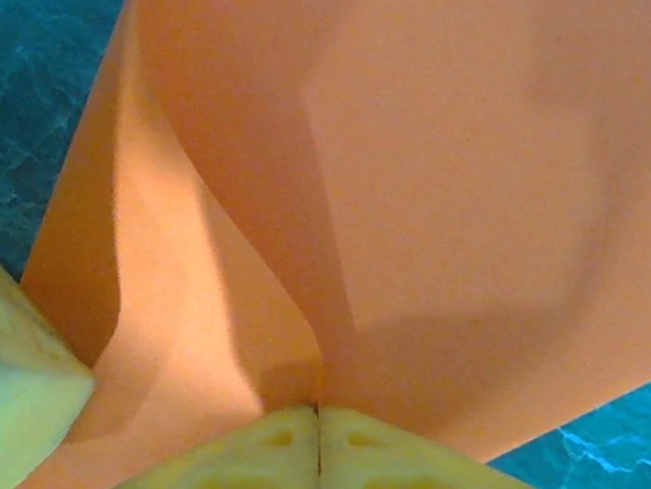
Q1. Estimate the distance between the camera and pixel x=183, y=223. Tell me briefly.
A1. 0.09 metres from the camera.

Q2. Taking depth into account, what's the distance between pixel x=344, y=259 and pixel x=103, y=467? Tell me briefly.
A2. Straight line: 0.05 metres.

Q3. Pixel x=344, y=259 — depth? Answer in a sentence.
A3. Pixel x=344, y=259 sits about 0.10 metres away.

